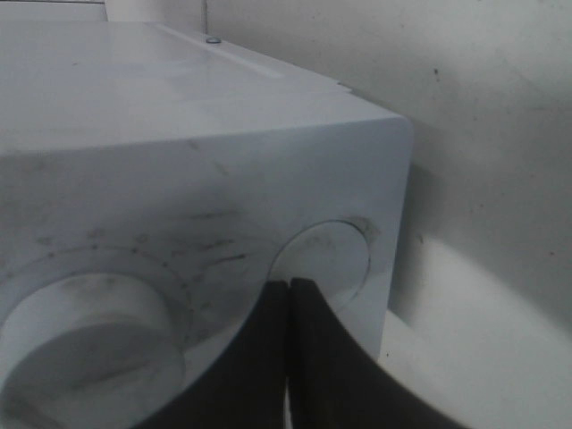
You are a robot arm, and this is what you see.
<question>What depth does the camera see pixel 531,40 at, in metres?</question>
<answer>0.109 m</answer>
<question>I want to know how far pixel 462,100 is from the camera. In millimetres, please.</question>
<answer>131 mm</answer>
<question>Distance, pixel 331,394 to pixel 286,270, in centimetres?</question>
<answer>5.7 cm</answer>
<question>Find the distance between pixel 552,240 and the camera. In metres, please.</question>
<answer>0.113 m</answer>
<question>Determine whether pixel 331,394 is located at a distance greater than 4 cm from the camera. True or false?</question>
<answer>True</answer>
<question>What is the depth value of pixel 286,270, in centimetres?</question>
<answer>12.4 cm</answer>
